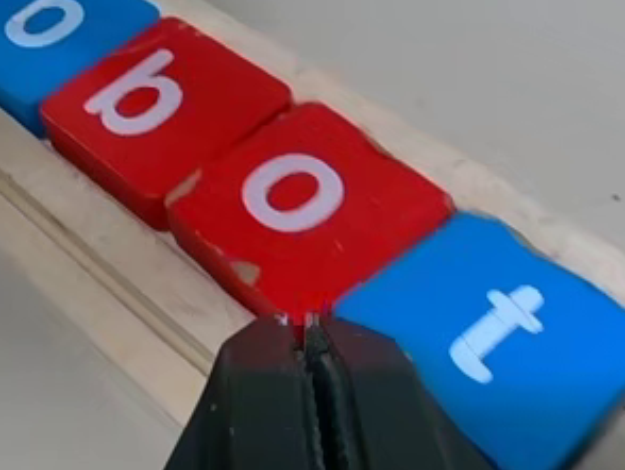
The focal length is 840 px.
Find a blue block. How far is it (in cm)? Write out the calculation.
Location: (530, 354)
Opposite edges: (421, 245), (599, 425)
Apparent size = √((599 − 421)² + (425 − 245)²) = 253 px
Real size ≈ 3.2 cm
Distance = focal length × real size / apparent size = 840 × 3.2 / 253 = 10.6 cm
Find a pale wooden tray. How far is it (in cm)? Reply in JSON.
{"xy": [120, 277], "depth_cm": 12.8}
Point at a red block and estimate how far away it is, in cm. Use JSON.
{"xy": [171, 98], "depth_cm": 13.6}
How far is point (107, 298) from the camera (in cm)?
12.6
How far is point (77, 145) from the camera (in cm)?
13.4
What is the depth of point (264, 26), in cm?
15.6
